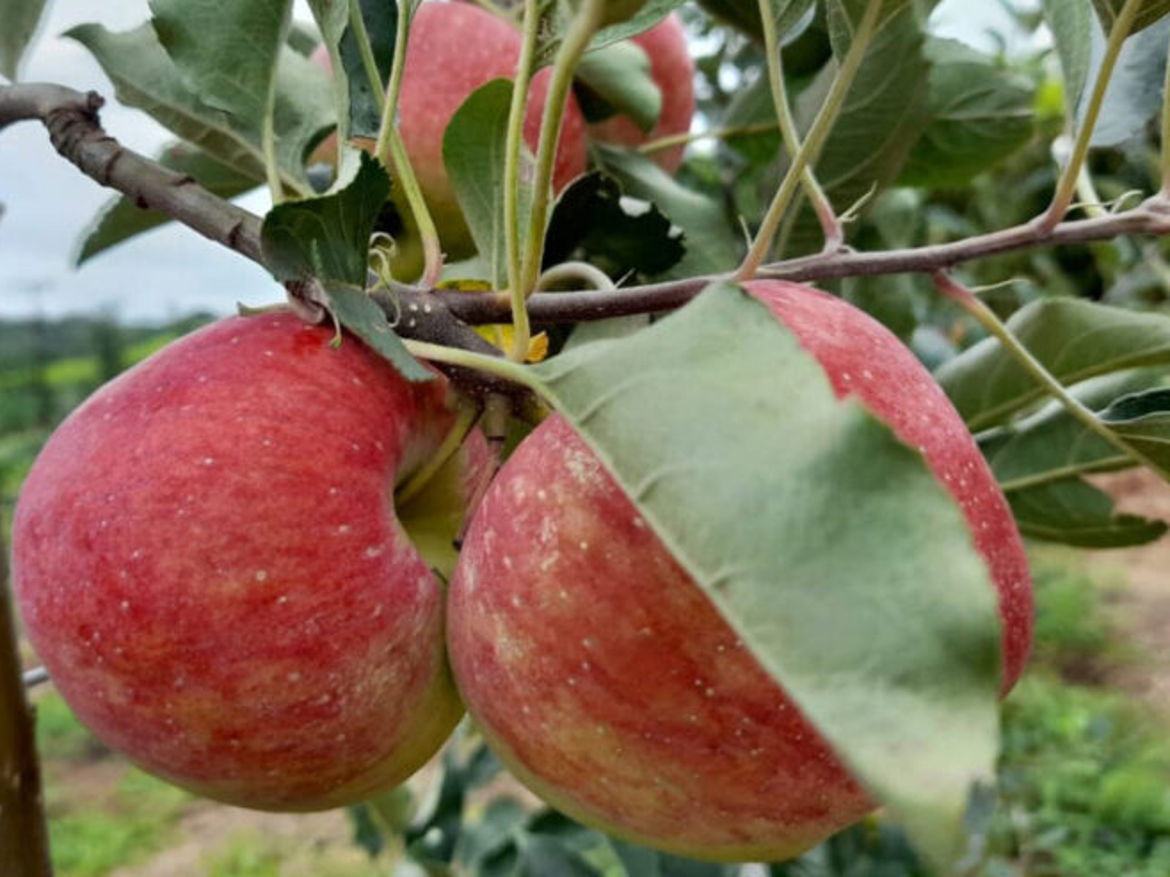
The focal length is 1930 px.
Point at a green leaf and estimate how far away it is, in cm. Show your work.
Position in the image: (845, 557)
Endpoints: (648, 328), (984, 776)
Size in the image = sqrt((984 - 648)^2 + (776 - 328)^2) = 560 px
True size: about 6.4 cm
Distance = focal length * true size / size in the image = 1930 * 6.4 / 560 = 22.1 cm
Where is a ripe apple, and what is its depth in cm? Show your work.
Position in the image: (662, 646)
Endpoints: (512, 769), (950, 406)
Size in the image = sqrt((950 - 512)^2 + (769 - 406)^2) = 569 px
True size: about 8.2 cm
Distance = focal length * true size / size in the image = 1930 * 8.2 / 569 = 27.8 cm
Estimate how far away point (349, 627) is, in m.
0.293
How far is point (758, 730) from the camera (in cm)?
26.8
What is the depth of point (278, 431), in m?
0.294
